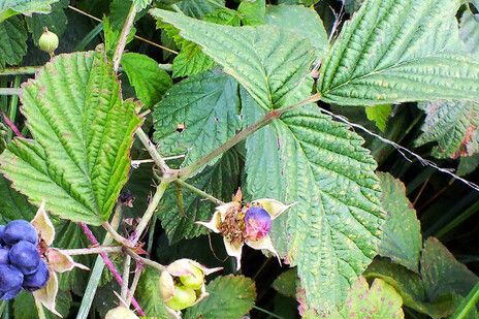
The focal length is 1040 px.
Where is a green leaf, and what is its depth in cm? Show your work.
Position in the image: (318, 197)
Edge pixels: (287, 113), (347, 292)
Size in the image = √((347 - 287)² + (292 - 113)²) = 189 px
True size ≈ 4.4 cm
Depth = focal length · true size / size in the image = 1040 · 4.4 / 189 = 24.2 cm
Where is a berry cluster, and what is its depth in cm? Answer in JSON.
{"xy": [8, 261], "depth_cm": 20.3}
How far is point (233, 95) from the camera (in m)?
0.27
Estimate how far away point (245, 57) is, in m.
0.23
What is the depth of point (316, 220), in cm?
24.0
